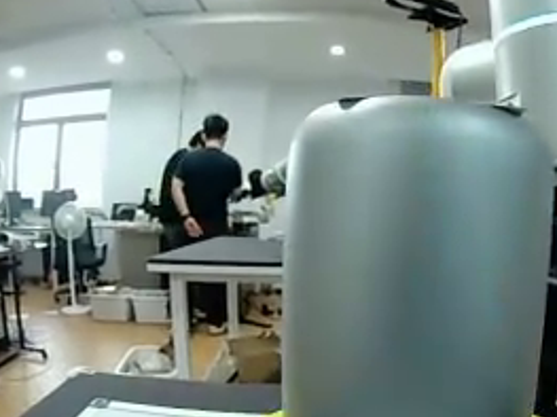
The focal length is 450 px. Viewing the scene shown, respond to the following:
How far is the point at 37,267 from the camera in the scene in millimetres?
5093

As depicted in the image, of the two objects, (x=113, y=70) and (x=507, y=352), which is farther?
(x=113, y=70)

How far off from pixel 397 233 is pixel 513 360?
3.1 centimetres

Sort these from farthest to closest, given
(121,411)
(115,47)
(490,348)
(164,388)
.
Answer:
(115,47)
(164,388)
(121,411)
(490,348)

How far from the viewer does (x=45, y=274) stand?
5.09 metres

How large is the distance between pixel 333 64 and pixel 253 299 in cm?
268.3

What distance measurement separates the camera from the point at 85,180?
18.173ft

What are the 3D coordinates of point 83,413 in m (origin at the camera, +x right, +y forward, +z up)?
(-0.232, 0.429, -0.212)

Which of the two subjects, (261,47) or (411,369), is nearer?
(411,369)

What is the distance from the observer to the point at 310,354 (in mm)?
77

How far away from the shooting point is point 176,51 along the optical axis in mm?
4518

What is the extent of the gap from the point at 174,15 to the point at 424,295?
4.15m

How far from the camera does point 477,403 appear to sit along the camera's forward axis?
0.07 metres

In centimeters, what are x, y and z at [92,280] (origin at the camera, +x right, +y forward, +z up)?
(-201.3, 442.5, -68.4)

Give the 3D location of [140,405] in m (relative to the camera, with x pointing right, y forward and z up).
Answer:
(-0.168, 0.457, -0.211)

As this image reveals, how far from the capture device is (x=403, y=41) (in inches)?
156.96

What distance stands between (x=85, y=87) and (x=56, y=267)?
2.48 meters

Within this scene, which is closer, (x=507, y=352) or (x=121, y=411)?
(x=507, y=352)

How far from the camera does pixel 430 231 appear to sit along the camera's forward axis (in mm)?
67

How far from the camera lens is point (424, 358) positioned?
66mm

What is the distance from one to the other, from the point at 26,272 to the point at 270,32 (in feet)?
13.34

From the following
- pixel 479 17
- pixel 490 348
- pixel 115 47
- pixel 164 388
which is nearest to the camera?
pixel 490 348

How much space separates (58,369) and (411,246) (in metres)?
2.92
